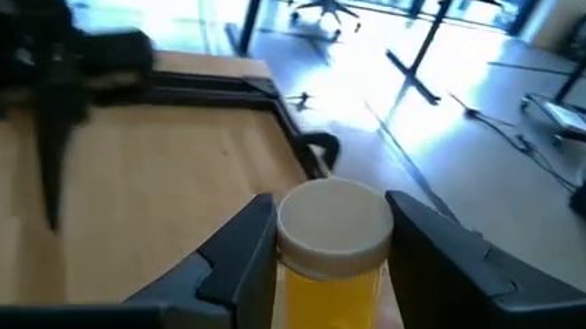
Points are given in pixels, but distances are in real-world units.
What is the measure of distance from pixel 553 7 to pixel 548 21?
15.5cm

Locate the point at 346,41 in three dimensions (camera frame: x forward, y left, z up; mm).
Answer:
(3573, -437, 1000)

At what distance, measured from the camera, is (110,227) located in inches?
19.44

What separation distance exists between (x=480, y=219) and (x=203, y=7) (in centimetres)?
234.6

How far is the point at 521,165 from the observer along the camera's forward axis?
110.34 inches

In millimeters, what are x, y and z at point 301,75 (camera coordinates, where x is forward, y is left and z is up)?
(2883, -54, 586)

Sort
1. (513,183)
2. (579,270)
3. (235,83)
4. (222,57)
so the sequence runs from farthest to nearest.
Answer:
1. (513,183)
2. (579,270)
3. (222,57)
4. (235,83)

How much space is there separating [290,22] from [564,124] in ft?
7.058

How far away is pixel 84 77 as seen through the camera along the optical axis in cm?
25.7

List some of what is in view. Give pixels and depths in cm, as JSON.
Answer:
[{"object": "yellow bottle", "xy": [328, 285], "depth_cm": 9.7}]

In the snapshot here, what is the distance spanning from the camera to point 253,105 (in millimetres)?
762

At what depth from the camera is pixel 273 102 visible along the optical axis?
772 millimetres

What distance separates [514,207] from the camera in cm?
241.8

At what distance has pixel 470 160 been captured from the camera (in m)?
2.658

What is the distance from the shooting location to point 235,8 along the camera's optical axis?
336.6 centimetres

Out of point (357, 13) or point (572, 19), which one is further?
point (572, 19)

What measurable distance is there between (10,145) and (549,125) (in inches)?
144.67

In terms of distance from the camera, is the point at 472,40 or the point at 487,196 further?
the point at 472,40
